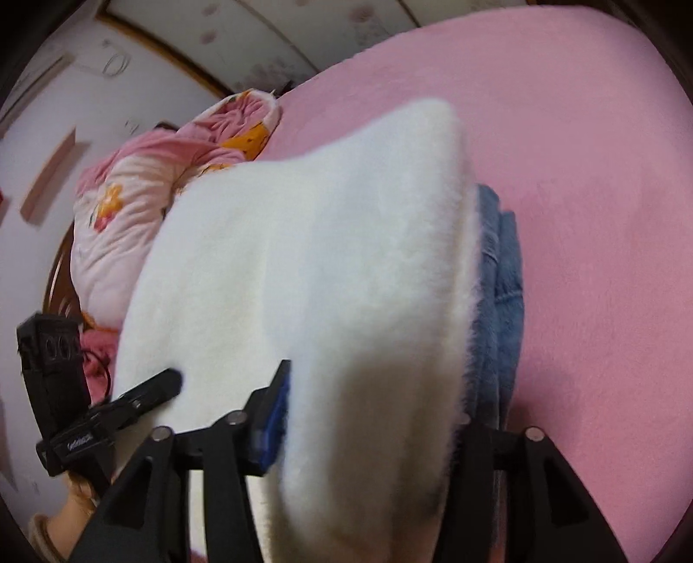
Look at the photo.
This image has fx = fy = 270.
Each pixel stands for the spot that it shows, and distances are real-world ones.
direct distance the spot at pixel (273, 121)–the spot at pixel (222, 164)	26.7 cm
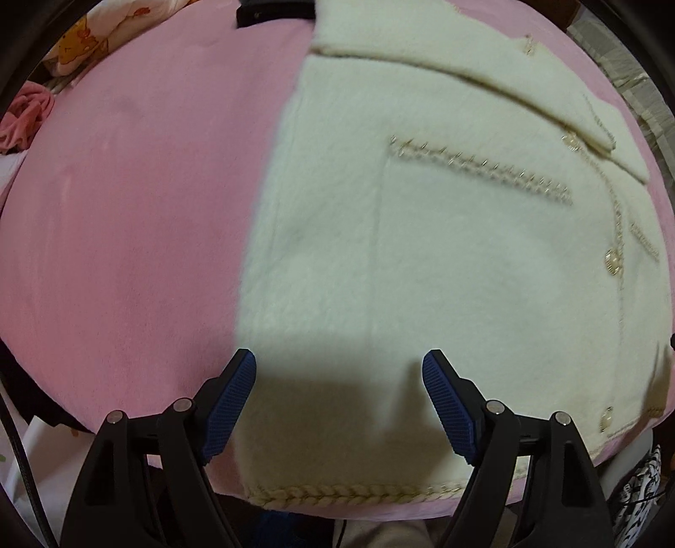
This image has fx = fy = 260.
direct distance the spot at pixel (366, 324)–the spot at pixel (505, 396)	7.3 cm
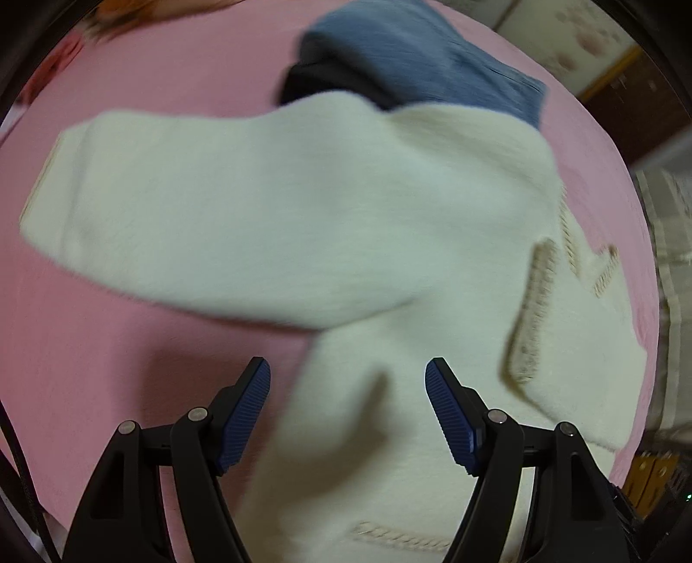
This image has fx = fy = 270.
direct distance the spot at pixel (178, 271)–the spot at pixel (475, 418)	15.7 cm
